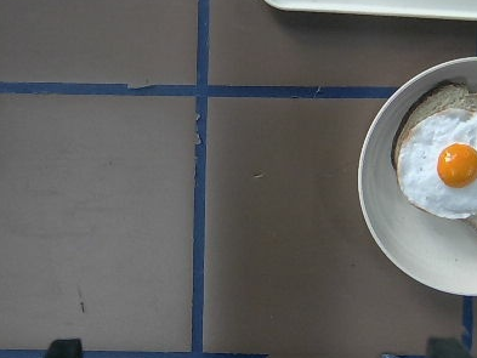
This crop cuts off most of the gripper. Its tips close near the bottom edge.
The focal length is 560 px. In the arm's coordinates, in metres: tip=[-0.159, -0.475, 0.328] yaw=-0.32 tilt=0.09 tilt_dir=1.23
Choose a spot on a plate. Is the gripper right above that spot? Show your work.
Plate: pixel (421, 246)
Spot straight below the gripper: (222, 206)
Error right in the picture ~ 0.172 m
Error up in the picture ~ -0.038 m
Picture right, in the arm's axes = (cos(yaw), sin(yaw)) = (cos(-0.32), sin(-0.32)) = (0.949, -0.315)
Picture up, in the arm's axes = (-sin(yaw), cos(yaw)) = (0.315, 0.949)
Move = error right * picture right + error up * picture up = 0.172 * (0.949, -0.315) + (-0.038) * (0.315, 0.949) = (0.151, -0.090) m
Target = tip + move = (-0.159, -0.475) + (0.151, -0.090) = (-0.008, -0.565) m
Distance to move = sqrt(0.151**2 + (-0.090)**2) = 0.176 m
Lined up (within 0.02 m)? 0.176 >= 0.02, so no
